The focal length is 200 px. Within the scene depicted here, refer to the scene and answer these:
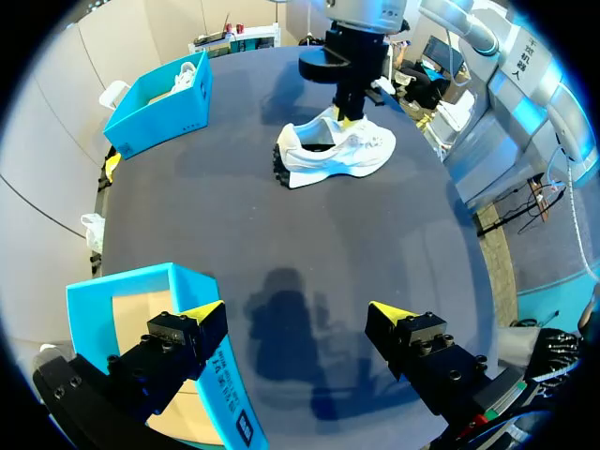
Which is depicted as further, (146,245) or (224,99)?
(224,99)

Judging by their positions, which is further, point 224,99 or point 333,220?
point 224,99

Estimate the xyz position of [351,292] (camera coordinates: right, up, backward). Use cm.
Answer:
(9.3, -11.1, -32.6)

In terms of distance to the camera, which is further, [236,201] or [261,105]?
[261,105]

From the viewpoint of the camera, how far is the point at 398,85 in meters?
1.719

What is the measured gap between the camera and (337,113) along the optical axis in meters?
0.312

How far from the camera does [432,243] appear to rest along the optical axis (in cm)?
36.5

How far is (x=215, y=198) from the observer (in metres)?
0.377

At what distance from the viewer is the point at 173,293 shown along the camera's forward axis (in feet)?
0.587

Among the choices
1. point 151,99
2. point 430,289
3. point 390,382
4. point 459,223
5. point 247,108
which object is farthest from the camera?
point 151,99

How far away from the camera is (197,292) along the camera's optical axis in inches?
9.26

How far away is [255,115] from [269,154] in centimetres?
15.9

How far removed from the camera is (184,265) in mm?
326

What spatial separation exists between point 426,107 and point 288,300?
9.463 feet

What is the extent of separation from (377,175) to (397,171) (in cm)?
6.7

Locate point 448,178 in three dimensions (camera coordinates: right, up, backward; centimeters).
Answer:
(43.2, 14.7, -43.5)

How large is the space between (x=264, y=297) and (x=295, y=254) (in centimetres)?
9.2

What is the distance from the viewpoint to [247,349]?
0.931 ft

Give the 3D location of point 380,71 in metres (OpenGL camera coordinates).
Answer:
(0.112, 0.216, -0.190)

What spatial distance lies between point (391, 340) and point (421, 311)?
0.327 metres

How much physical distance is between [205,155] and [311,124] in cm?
26.0

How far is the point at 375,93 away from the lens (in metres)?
0.209

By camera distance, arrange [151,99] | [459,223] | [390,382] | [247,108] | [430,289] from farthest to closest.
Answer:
[151,99], [247,108], [459,223], [430,289], [390,382]
